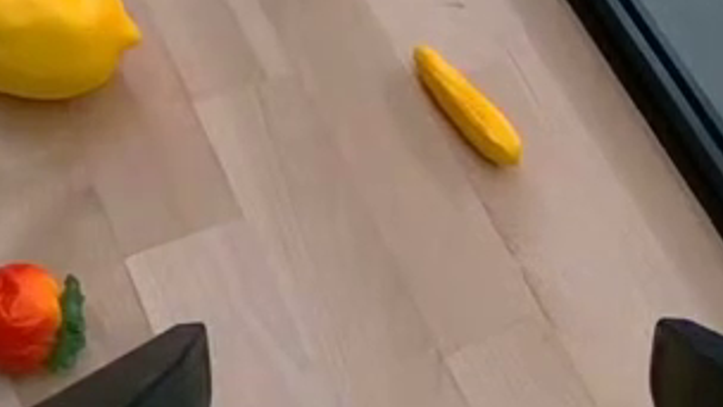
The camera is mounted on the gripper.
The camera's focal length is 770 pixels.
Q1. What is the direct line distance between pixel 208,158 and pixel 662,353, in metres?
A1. ~0.225 metres.

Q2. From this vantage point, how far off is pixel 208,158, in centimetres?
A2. ~30.2 centimetres.

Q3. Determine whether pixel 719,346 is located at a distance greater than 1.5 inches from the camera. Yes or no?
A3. Yes.

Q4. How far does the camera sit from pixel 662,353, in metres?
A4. ~0.104 metres.

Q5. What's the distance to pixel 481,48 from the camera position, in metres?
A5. ~0.359 metres.

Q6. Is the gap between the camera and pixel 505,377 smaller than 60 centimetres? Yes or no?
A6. Yes.

